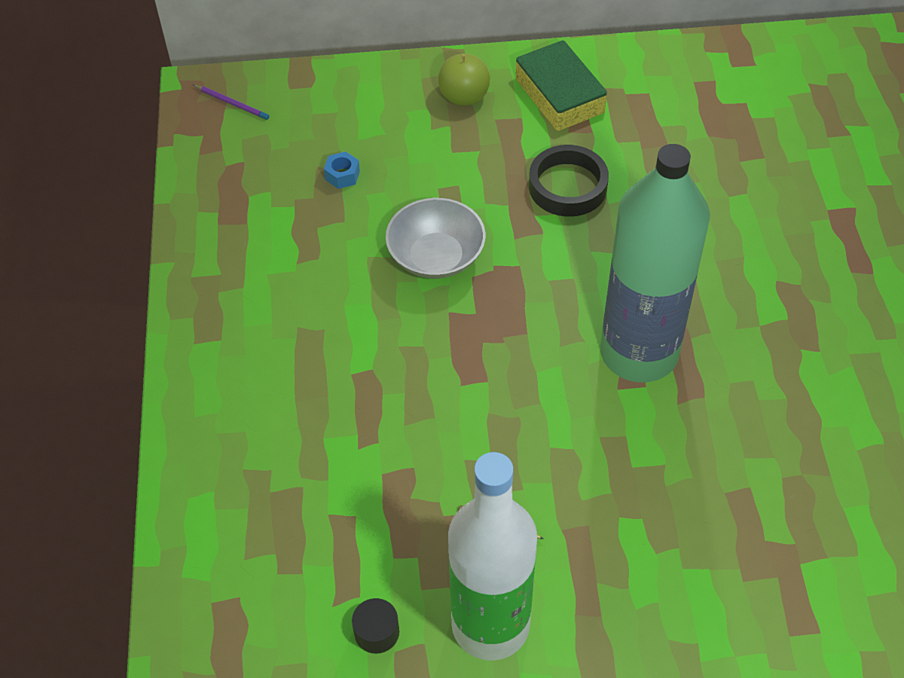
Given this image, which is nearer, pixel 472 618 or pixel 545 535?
pixel 472 618

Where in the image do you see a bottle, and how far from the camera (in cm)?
[654,269], 125.9 cm

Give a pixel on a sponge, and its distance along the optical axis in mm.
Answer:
(560,85), 1636 mm

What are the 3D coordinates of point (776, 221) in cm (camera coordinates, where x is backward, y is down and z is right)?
(-155.0, -14.1, 38.7)

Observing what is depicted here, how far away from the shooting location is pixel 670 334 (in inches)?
53.34

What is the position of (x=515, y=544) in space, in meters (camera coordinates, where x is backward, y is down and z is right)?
(-1.077, 0.170, 0.053)

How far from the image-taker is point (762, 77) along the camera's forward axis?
5.548 ft

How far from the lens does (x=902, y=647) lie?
1.240 meters

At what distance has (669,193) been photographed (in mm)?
1206

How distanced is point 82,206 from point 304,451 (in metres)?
1.320

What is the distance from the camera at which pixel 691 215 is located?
1.223 m

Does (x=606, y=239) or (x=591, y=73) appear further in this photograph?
(x=591, y=73)

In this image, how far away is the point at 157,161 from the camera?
162.2cm

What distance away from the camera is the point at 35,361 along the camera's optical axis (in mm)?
2302

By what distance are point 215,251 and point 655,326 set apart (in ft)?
1.762

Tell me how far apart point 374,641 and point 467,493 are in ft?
0.644

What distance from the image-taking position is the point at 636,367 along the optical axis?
1.398 m

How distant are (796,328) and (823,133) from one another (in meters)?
0.311
